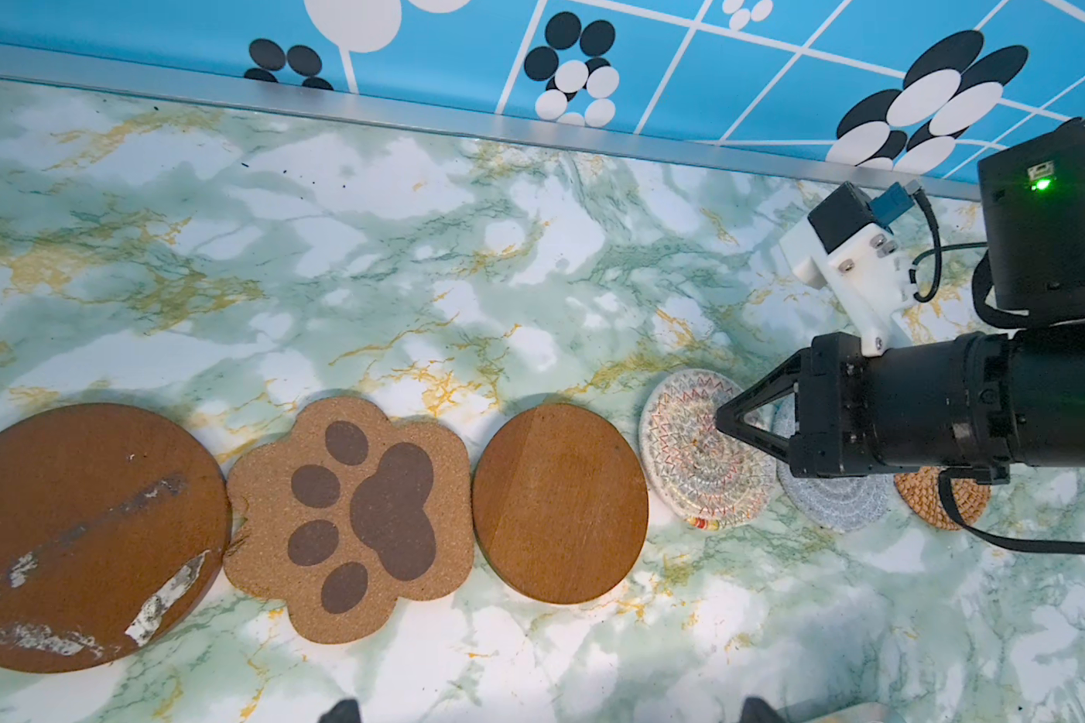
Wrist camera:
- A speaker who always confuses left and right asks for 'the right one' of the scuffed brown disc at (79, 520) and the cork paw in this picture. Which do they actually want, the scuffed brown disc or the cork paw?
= the scuffed brown disc
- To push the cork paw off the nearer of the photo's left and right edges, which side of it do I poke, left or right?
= right
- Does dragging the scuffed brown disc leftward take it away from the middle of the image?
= yes
